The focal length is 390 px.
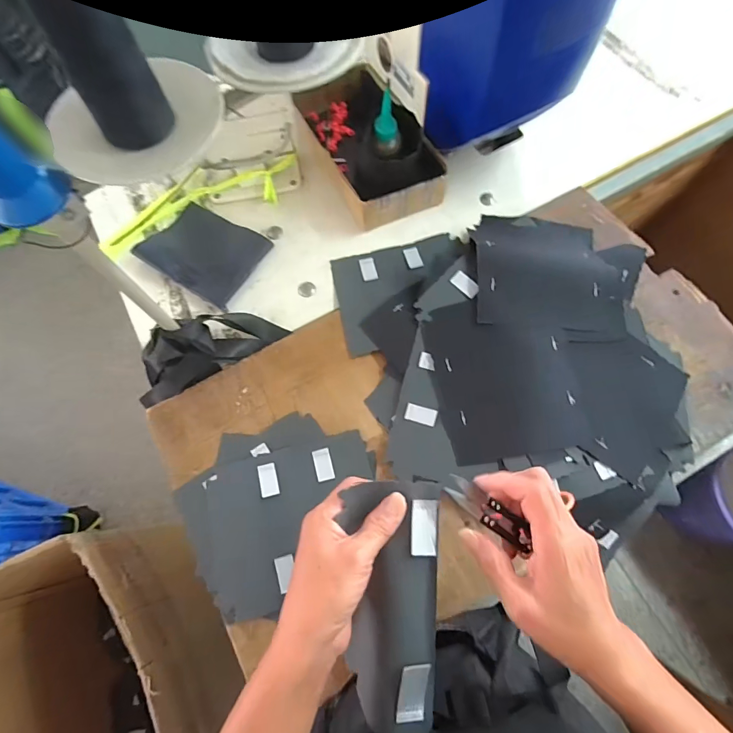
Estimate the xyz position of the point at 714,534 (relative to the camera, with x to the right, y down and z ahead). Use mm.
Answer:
(1003, 486, 1136)

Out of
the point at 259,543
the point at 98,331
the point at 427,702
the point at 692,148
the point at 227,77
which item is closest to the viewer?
the point at 427,702

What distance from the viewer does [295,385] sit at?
52.2 centimetres

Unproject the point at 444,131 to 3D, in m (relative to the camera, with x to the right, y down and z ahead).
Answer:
(0.114, -0.342, 0.573)

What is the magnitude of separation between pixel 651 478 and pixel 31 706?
1271mm

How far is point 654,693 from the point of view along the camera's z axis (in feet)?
0.752

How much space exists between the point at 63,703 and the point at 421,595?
113.7 centimetres

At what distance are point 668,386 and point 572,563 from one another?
359mm

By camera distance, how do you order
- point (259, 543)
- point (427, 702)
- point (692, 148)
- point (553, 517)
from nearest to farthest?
point (553, 517) → point (427, 702) → point (259, 543) → point (692, 148)

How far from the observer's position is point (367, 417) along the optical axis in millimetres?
505

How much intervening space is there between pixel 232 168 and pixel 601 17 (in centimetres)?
52.5

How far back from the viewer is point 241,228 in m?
0.621

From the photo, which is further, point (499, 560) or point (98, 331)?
point (98, 331)

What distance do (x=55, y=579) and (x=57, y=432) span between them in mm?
884

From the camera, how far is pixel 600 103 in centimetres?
71.6

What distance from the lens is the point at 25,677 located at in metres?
0.843

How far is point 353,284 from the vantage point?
1.899ft

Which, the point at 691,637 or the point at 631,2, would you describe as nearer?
the point at 631,2

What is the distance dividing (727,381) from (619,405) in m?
0.182

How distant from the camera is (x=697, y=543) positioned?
3.814ft

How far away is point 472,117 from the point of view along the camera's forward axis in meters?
0.511

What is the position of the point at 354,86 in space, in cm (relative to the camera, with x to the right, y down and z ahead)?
(-2.1, -48.9, 68.9)

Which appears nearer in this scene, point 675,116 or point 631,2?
point 675,116
